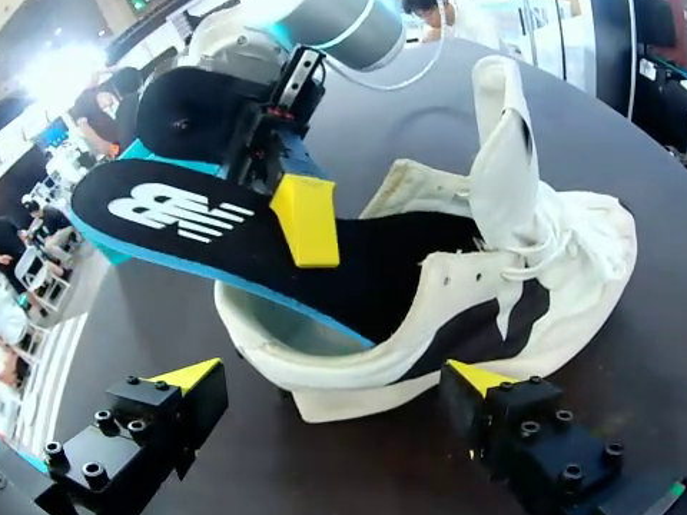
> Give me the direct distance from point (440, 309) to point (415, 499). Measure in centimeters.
12.5
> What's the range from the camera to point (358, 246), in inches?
5.8
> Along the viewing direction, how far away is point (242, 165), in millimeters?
173
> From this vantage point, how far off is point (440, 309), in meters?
0.126
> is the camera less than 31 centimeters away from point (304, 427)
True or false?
true
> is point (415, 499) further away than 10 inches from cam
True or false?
false
